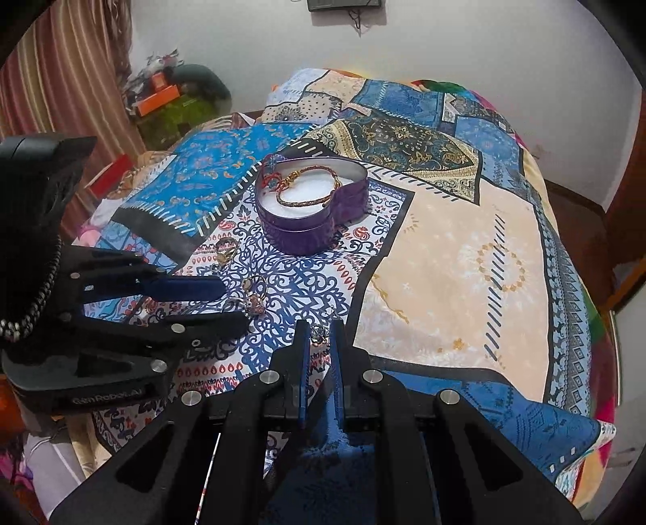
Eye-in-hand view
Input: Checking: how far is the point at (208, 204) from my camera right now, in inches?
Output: 9.6
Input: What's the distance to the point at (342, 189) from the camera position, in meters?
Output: 0.185
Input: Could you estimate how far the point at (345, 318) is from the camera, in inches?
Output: 5.6
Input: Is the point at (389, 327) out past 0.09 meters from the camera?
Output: Yes.
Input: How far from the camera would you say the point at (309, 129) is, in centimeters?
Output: 32.9
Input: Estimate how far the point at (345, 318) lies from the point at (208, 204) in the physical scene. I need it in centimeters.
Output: 19.1
